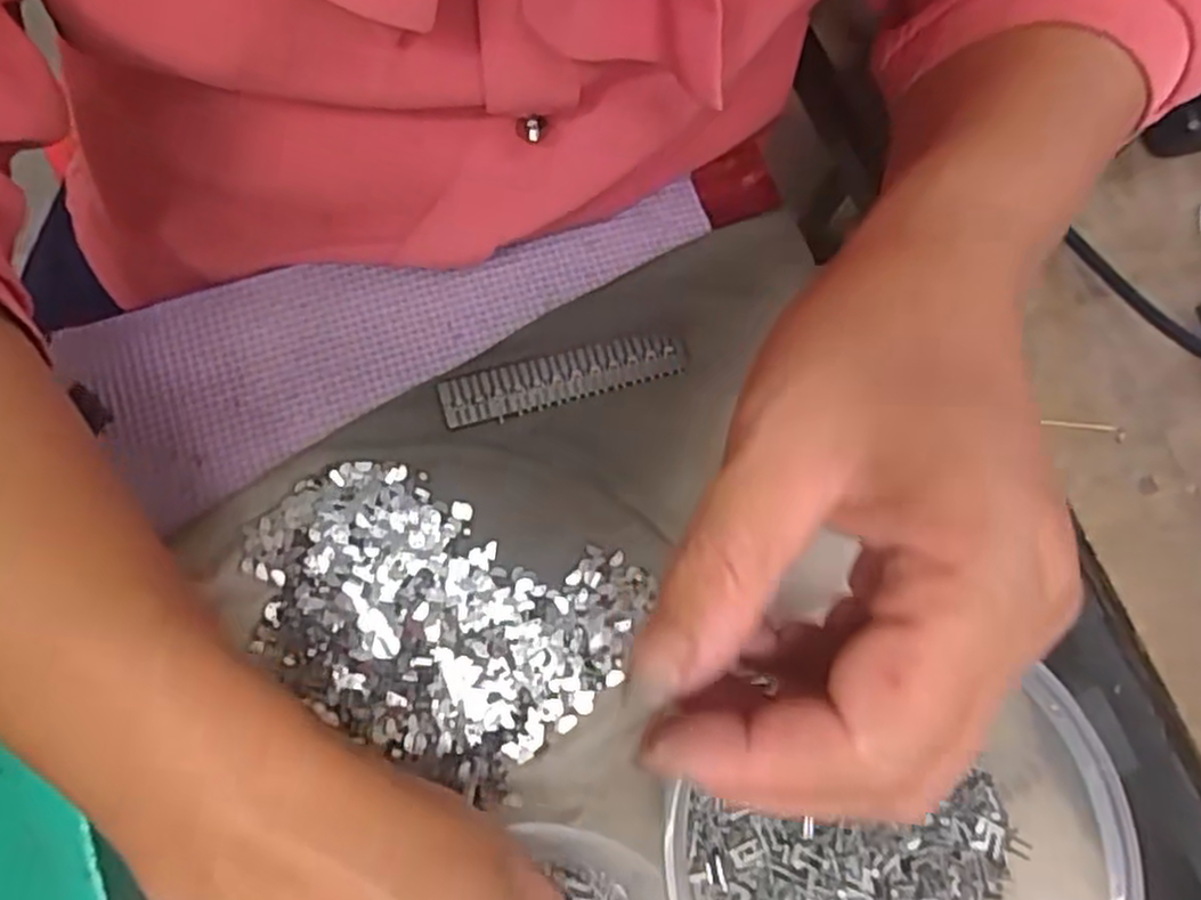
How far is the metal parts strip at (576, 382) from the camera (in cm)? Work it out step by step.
Edge pixels: (440, 409), (684, 347)
Actual size ~ 9.9 cm
Size in pixels = sqrt((684 - 440)**2 + (409 - 347)**2) = 252 px
Focal length ~ 840 px
Depth = focal length * actual size / size in pixels = 840 * 9.9 / 252 = 33.0 cm
